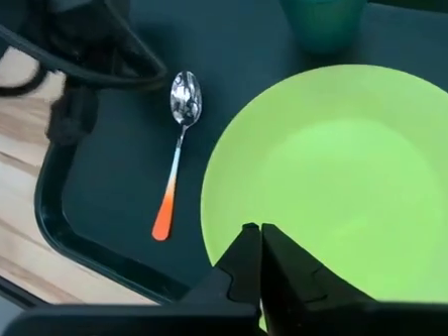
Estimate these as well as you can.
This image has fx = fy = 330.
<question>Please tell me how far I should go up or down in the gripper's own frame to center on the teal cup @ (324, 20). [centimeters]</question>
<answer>8.7 centimeters up</answer>
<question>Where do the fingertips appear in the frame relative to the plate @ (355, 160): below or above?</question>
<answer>below</answer>
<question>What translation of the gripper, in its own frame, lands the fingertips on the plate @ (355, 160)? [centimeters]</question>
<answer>10.8 centimeters to the right, 2.8 centimeters down and 18.3 centimeters forward</answer>
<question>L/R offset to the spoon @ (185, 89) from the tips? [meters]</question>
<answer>0.048 meters to the left</answer>
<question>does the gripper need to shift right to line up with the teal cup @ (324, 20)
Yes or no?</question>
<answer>yes</answer>
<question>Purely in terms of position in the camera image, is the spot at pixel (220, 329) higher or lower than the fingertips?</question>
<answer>lower</answer>
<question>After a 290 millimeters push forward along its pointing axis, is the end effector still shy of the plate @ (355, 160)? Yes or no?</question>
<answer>no</answer>
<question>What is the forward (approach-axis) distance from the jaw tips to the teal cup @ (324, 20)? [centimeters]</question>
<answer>19.9 centimeters</answer>
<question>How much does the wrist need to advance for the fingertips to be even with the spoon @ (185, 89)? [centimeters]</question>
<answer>24.1 centimeters</answer>
